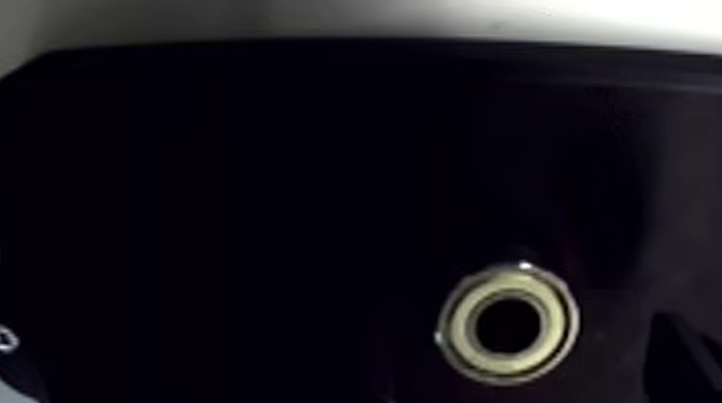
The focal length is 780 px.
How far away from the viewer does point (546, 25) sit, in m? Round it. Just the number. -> 0.17
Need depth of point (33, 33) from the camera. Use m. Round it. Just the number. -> 0.17
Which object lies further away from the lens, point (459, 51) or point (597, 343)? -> point (597, 343)
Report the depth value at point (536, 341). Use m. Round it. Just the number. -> 0.18
